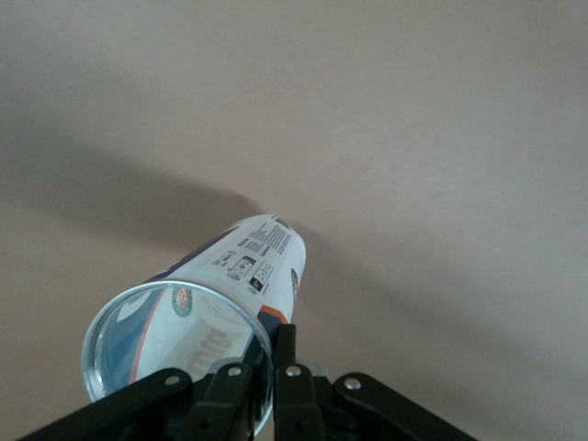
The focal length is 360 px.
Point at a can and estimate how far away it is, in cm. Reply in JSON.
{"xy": [213, 310], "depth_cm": 22.4}
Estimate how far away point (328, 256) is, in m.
0.40
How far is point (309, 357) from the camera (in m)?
0.43
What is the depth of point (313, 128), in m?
0.36
